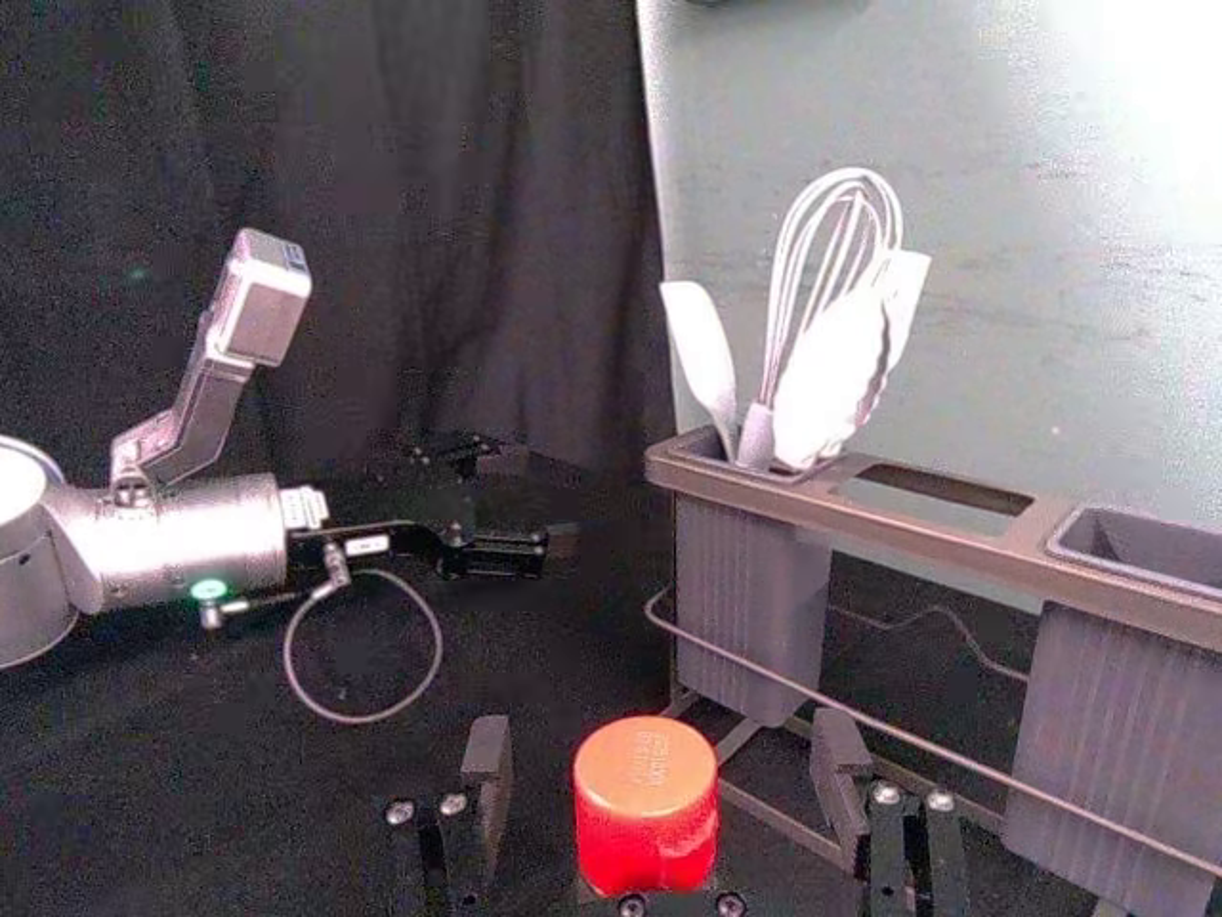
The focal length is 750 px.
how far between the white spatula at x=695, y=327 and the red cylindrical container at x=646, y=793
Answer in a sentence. The distance of the white spatula at x=695, y=327 from the red cylindrical container at x=646, y=793 is about 233 millimetres.
